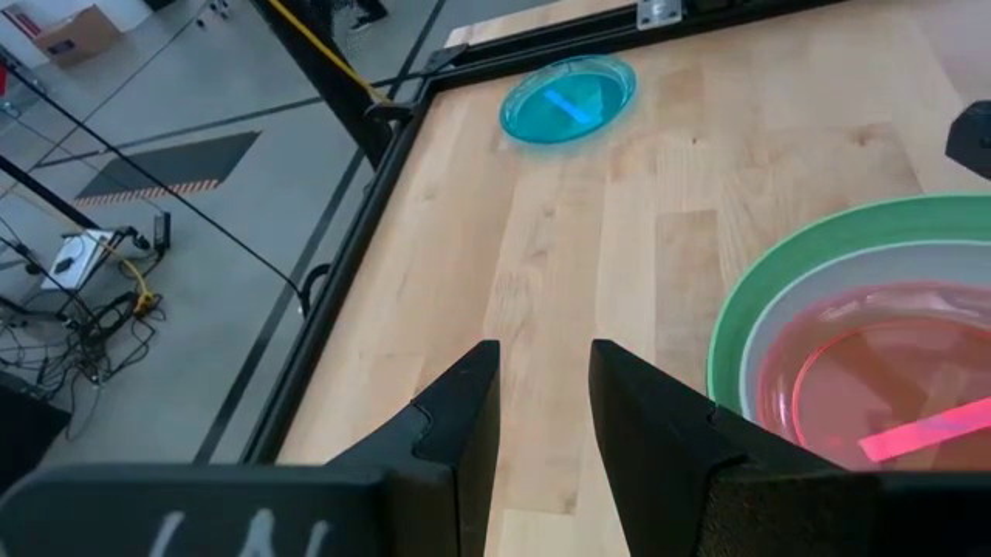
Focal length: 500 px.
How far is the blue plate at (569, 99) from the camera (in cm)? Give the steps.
Real size ≈ 16.7 cm
Edges: (505, 131), (631, 68)
Apparent size = sqrt((631 - 505)^2 + (131 - 68)^2) = 141 px
Depth = focal length * real size / apparent size = 500 * 16.7 / 141 = 59.2 cm
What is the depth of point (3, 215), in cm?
382.4
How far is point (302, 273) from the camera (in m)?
2.311
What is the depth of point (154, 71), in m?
5.254
